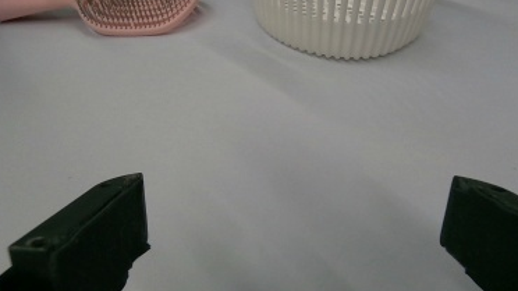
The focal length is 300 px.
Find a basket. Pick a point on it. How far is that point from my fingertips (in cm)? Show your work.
Where the fingertips would meet: at (286, 177), depth ≈ 11.2 cm
Basket: at (348, 25), depth ≈ 20.6 cm
Forward = object depth − fingertip depth = 20.6 − 11.2 = 9.4 cm
Right of the fingertips ≈ 5.0 cm
Down from the fingertips ≈ -9.8 cm
Distance = √(forward² + right² + down²) = √(9.4² + 5.0² + (-9.8)²) = 14.5 cm
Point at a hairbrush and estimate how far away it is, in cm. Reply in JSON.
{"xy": [120, 14], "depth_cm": 28.9}
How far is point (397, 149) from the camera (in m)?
0.174
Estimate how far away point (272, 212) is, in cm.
15.5
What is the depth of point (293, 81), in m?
0.220
